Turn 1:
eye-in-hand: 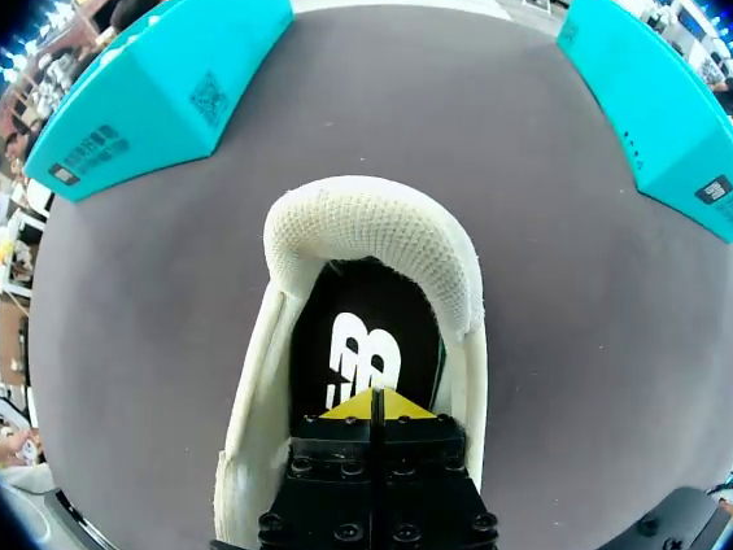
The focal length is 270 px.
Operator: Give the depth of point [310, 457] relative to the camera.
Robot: Around 0.07 metres
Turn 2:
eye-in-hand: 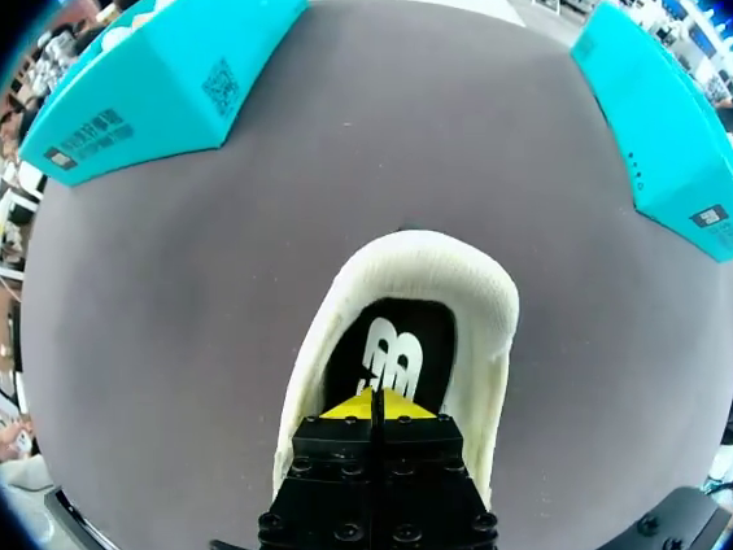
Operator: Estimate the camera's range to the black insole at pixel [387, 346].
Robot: Around 0.14 metres
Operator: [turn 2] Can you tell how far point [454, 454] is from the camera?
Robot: Around 0.07 metres
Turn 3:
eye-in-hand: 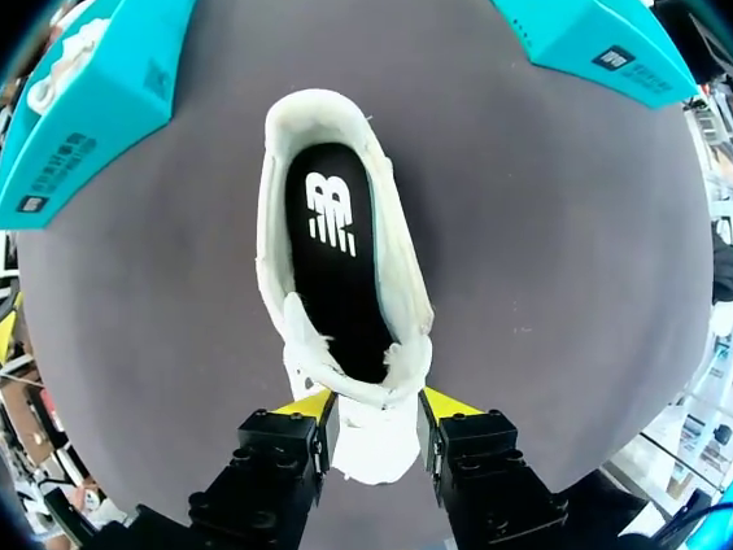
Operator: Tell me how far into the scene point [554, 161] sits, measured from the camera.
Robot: Around 0.22 metres
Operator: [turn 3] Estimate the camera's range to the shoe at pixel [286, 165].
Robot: Around 0.13 metres
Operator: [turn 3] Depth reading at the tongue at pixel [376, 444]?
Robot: Around 0.17 metres
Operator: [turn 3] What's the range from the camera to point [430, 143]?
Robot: Around 0.22 metres
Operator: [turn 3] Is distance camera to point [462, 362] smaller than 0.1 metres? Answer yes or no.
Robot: No
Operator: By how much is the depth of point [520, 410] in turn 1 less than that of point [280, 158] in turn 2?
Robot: 0.06 metres
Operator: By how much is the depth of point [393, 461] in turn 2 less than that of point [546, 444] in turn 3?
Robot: 0.18 metres
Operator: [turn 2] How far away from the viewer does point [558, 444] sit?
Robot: Around 0.15 metres
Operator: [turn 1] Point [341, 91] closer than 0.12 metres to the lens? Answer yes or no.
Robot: No
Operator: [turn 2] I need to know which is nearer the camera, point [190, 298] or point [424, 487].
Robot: Point [424, 487]
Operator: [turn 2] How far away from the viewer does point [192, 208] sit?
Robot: Around 0.19 metres
